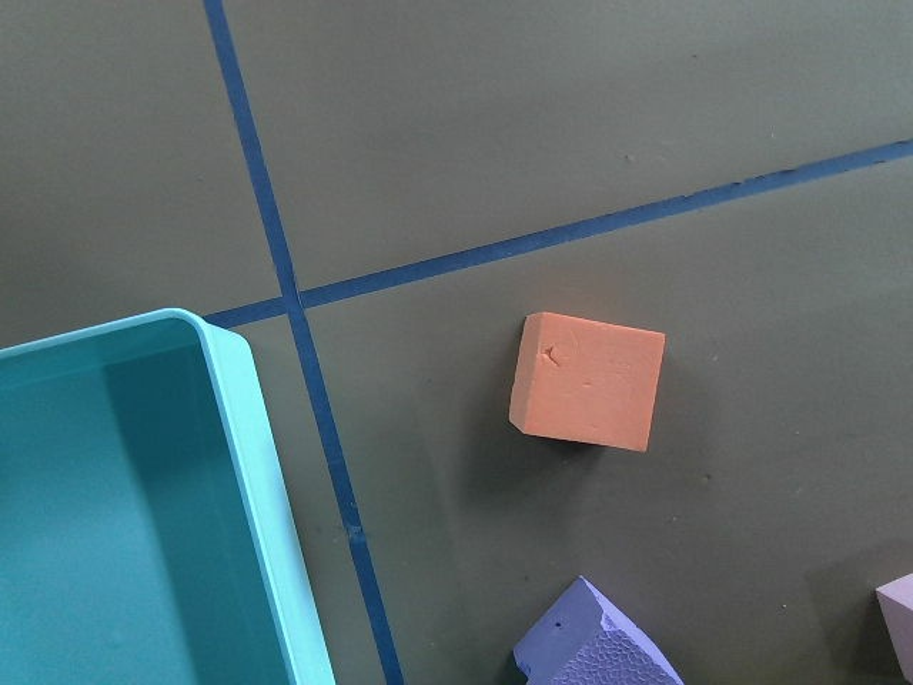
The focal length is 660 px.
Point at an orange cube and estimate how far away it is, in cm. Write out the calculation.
Position in the image: (588, 380)
Edges: (575, 441), (596, 322)
Span in pixels = √((596 - 575)² + (441 - 322)²) = 121 px
Physical span ≈ 6.0 cm
Distance = focal length · physical span / span in pixels = 660 · 6.0 / 121 = 32.7 cm
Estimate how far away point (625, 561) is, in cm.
38.9
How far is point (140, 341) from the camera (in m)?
0.318
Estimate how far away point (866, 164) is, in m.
0.393
